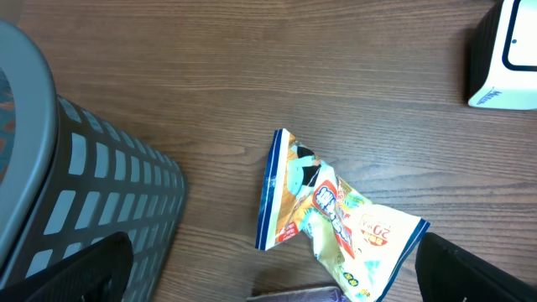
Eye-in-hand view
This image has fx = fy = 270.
How do I get my jaws over to the white barcode scanner @ [502, 85]? Need all three directions.
A: right 26 centimetres, up 1 centimetre and forward 23 centimetres B: left 26 centimetres, up 1 centimetre and forward 23 centimetres
A: right 26 centimetres, up 1 centimetre and forward 23 centimetres
Work out how far the grey plastic basket @ [92, 185] is from the camera's viewpoint.
A: 71 centimetres B: 36 centimetres C: 18 centimetres D: 138 centimetres
C: 18 centimetres
how much to nudge the hand left or right for the grey plastic basket @ [92, 185]
A: left 12 centimetres B: right 12 centimetres
A: left 12 centimetres
